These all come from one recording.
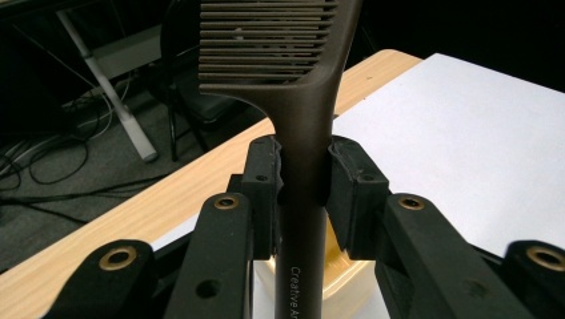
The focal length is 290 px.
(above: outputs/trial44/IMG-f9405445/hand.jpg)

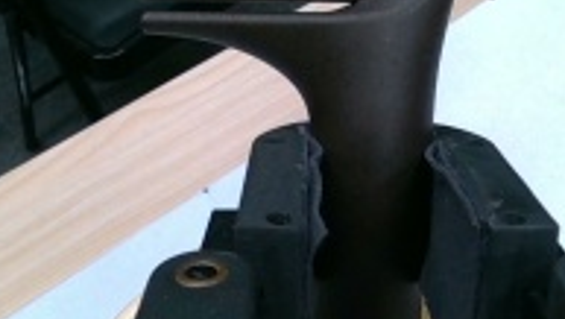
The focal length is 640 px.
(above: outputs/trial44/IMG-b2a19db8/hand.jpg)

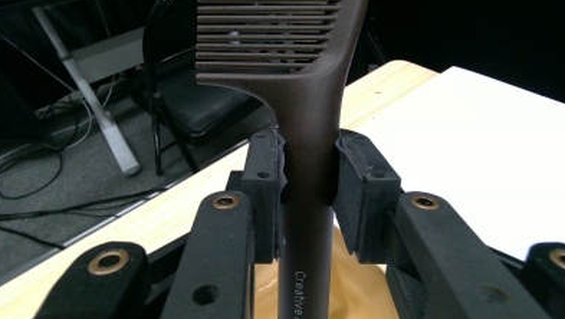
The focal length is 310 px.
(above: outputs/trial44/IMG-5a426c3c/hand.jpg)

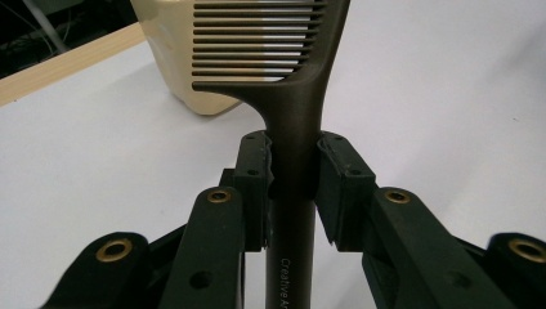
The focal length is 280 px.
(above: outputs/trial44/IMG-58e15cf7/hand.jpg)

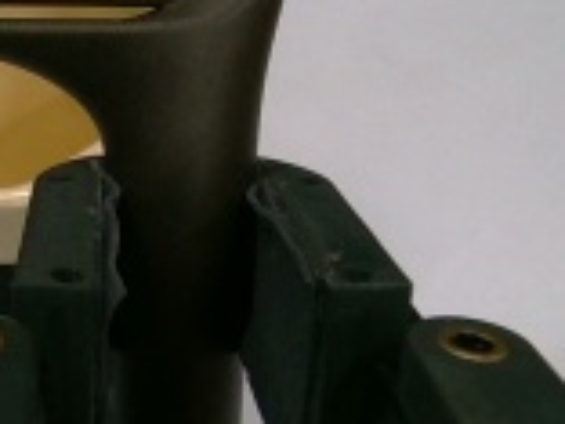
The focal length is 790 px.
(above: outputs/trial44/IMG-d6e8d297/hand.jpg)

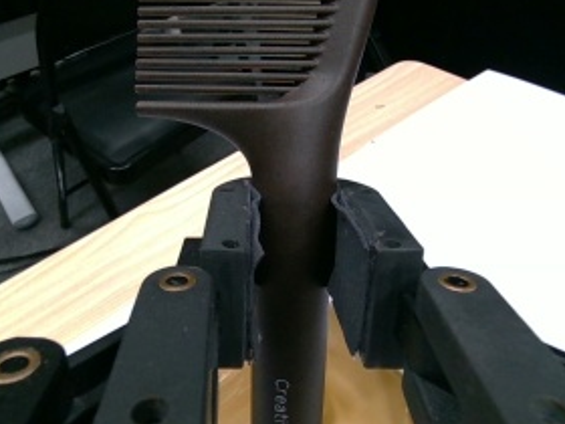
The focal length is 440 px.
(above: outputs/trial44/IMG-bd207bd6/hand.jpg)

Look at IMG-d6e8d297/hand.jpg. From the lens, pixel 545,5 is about 41cm away.
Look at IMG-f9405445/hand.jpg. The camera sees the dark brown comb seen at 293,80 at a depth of 10cm.
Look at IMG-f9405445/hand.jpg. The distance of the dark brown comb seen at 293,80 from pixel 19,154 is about 187cm.
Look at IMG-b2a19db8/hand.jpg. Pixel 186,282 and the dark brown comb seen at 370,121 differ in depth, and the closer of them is pixel 186,282.
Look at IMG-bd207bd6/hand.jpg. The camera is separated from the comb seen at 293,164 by 10cm.
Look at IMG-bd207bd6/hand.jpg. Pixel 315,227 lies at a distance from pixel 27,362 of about 6cm.
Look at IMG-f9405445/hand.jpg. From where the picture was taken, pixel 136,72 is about 169cm away.
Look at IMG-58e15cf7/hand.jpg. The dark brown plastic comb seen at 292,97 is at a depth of 9cm.
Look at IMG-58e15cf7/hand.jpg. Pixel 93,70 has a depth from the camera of 32cm.
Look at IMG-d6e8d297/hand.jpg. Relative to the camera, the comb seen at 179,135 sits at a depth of 10cm.
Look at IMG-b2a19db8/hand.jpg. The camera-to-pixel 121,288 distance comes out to 27cm.
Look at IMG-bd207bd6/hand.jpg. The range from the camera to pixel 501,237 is 32cm.
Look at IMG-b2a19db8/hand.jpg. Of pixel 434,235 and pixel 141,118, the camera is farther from pixel 141,118.
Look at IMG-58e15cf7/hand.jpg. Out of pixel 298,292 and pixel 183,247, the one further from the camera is pixel 298,292.
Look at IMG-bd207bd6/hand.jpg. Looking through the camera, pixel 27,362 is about 6cm away.
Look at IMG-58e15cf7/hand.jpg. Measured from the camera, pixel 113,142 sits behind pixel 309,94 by 16cm.
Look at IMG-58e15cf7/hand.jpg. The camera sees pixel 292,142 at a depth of 10cm.
